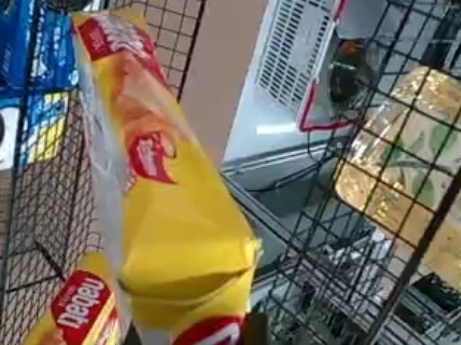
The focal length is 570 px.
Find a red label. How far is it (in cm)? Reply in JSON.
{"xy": [80, 300], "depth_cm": 39.5}
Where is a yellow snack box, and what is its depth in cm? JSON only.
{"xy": [181, 245], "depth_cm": 11.7}
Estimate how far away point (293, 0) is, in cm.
156.1
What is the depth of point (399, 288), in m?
0.17
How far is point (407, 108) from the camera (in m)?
0.19
